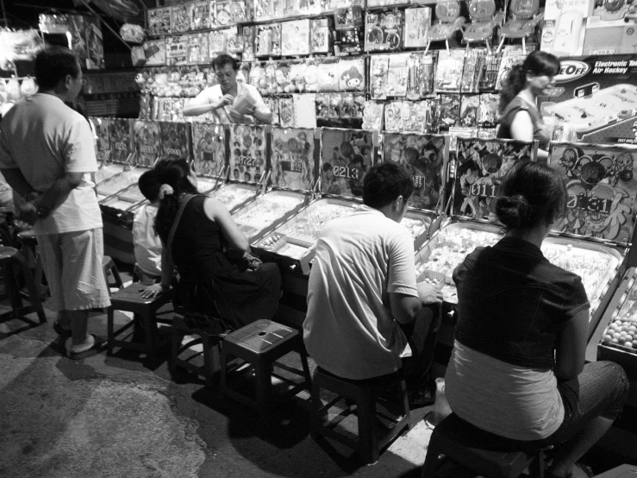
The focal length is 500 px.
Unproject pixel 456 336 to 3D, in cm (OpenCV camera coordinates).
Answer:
(48, 34, 175)

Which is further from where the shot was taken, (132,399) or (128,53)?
(128,53)

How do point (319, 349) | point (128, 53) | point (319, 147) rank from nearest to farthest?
point (319, 349) → point (319, 147) → point (128, 53)

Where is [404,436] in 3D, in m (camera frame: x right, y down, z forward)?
(0.43, 0.98, 2.50)

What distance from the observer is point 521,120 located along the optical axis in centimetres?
299

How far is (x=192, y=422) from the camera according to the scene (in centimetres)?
267

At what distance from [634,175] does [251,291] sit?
6.73 ft

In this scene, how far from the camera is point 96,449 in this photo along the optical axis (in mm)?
2477

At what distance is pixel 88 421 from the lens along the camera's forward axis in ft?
8.84

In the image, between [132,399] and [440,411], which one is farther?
[132,399]

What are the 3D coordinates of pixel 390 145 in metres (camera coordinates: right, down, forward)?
(0.44, -0.58, 3.13)

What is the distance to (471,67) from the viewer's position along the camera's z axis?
4.54m

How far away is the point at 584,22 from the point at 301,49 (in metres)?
2.91

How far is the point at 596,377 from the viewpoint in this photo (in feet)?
6.02

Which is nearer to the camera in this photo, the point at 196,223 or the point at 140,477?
the point at 140,477

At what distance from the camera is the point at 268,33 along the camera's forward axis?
5930 millimetres

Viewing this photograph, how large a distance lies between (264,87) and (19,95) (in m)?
3.70

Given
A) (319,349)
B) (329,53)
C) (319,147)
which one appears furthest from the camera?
(329,53)

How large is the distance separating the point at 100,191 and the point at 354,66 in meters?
2.84

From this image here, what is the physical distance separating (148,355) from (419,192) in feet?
6.64

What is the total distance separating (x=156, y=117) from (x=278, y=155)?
4.38 metres

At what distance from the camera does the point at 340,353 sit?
2.17 meters

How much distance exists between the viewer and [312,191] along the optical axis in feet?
11.8
